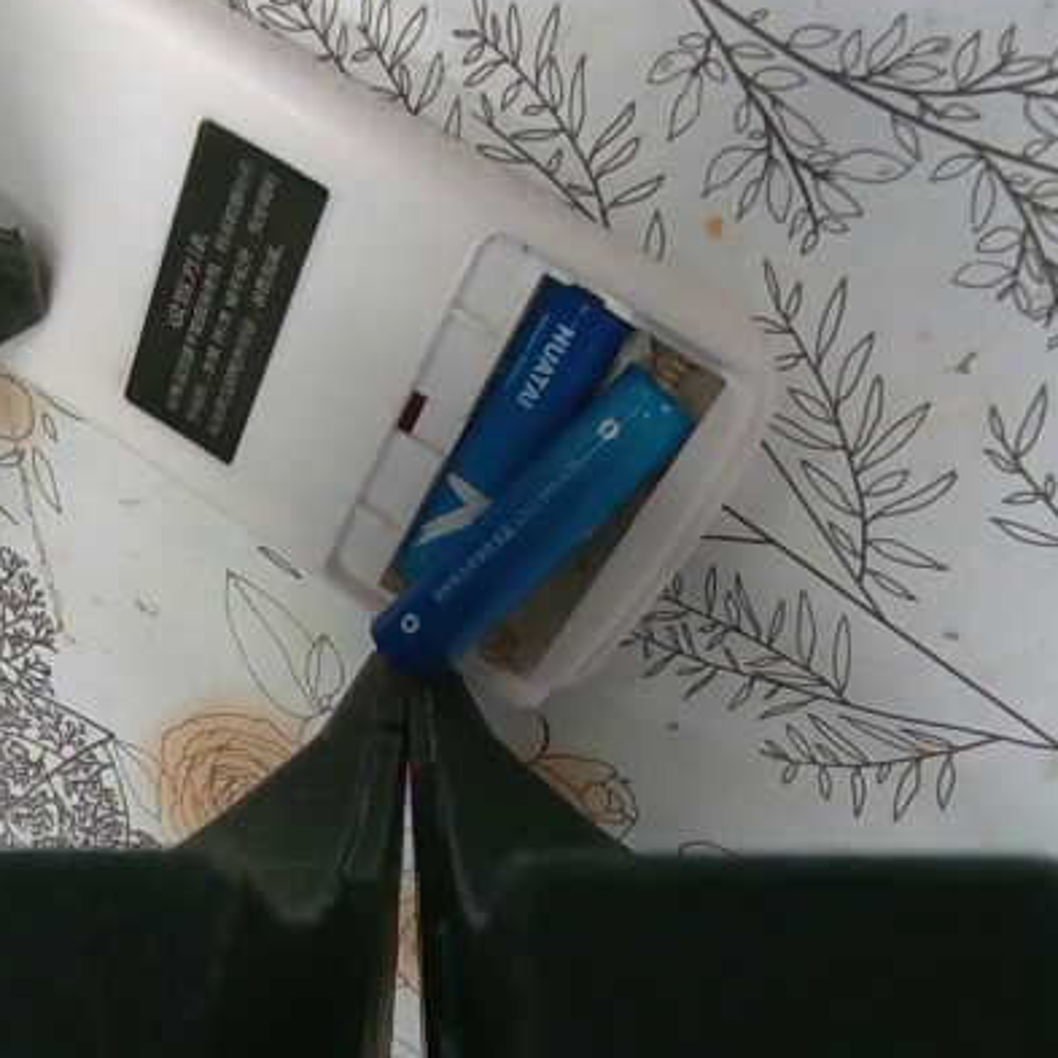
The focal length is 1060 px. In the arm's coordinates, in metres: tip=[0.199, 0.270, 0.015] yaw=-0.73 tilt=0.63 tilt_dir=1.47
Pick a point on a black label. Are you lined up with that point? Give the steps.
Black label: pixel (249, 208)
Spot straight below the gripper: (421, 661)
Gap right in the picture ≈ -0.012 m
Gap up in the picture ≈ 0.063 m
Picture right, in the arm's axes = (cos(yaw), sin(yaw)) = (cos(-0.73), sin(-0.73)) = (0.745, -0.667)
Picture up, in the arm's axes = (-sin(yaw), cos(yaw)) = (0.667, 0.745)
Move = gap right * picture right + gap up * picture up = -0.012 * (0.745, -0.667) + 0.063 * (0.667, 0.745) = (0.033, 0.055) m
New position = tip + move = (0.199, 0.270) + (0.033, 0.055) = (0.232, 0.325) m
Distance to move = sqrt(0.033^2 + 0.055^2) = 0.064 m
Lined up (within 0.02 m)? 0.064 >= 0.02, so no
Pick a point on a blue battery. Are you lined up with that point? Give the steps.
Blue battery: pixel (631, 429)
Spot straight below the gripper: (421, 661)
Gap right in the picture ≈ 0.031 m
Gap up in the picture ≈ 0.043 m
Picture right, in the arm's axes = (cos(yaw), sin(yaw)) = (cos(-0.73), sin(-0.73)) = (0.745, -0.667)
Picture up, in the arm's axes = (-sin(yaw), cos(yaw)) = (0.667, 0.745)
Move = gap right * picture right + gap up * picture up = 0.031 * (0.745, -0.667) + 0.043 * (0.667, 0.745) = (0.052, 0.011) m
New position = tip + move = (0.199, 0.270) + (0.052, 0.011) = (0.251, 0.281) m
Distance to move = sqrt(0.052^2 + 0.011^2) = 0.053 m
Lined up (within 0.02 m)? 0.053 >= 0.02, so no
